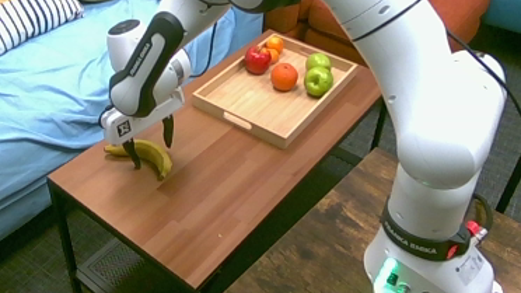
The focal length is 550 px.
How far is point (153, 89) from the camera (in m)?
0.984
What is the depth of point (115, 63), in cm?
110.8
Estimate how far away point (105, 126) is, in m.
1.163
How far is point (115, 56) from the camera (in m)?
1.098
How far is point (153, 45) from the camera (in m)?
0.928
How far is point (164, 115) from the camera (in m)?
1.243
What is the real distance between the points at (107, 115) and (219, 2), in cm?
41.0
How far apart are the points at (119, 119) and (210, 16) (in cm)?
37.6
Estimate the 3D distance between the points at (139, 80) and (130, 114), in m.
0.081
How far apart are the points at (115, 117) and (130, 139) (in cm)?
8.3
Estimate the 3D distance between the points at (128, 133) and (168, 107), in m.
0.112
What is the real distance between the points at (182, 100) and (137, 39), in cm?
23.3
